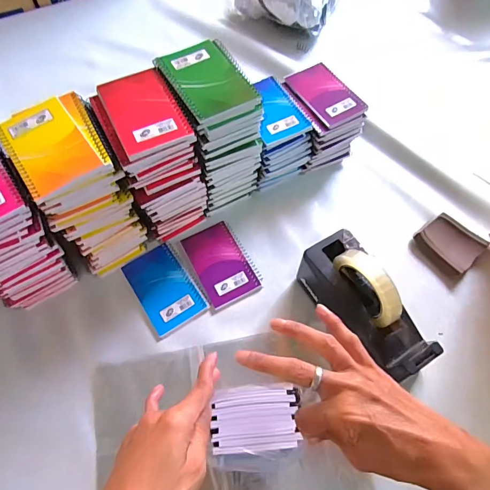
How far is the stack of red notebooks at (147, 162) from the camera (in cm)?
53.0
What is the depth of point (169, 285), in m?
0.547
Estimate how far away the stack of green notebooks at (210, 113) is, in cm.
56.1
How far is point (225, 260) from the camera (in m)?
0.569
